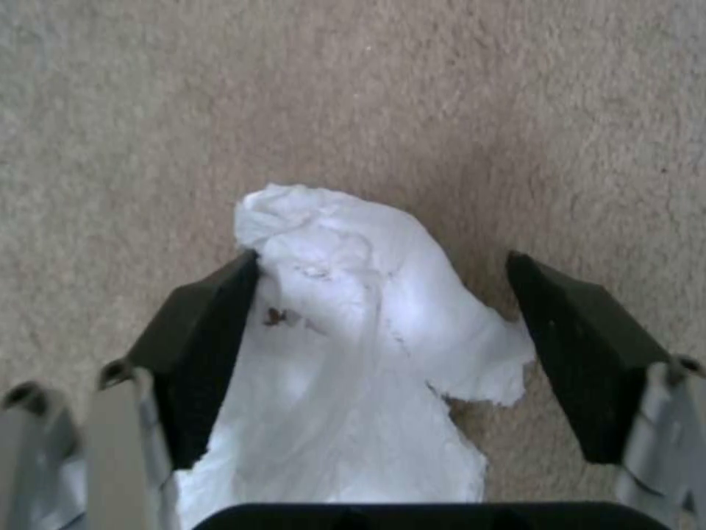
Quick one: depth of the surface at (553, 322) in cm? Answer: roughly 10.4 centimetres
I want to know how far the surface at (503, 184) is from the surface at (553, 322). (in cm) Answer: roughly 4.1 centimetres
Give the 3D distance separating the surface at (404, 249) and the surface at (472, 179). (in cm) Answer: roughly 3.0 centimetres
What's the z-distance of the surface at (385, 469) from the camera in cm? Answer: roughly 12.2 centimetres
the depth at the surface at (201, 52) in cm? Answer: roughly 12.3 centimetres
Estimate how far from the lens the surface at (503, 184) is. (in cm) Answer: roughly 12.6 centimetres
